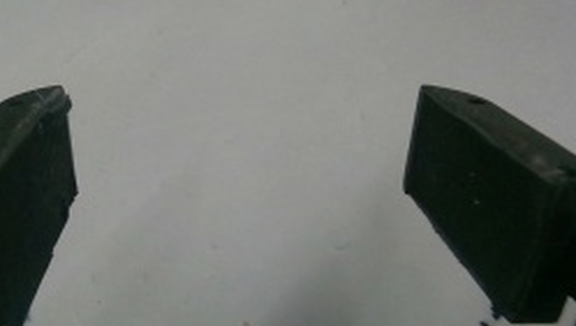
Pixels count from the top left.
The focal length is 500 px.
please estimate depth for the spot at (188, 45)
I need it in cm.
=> 24.5
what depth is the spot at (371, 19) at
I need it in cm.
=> 24.3
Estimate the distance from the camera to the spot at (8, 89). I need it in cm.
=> 23.5
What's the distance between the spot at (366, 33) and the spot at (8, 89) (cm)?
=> 17.8
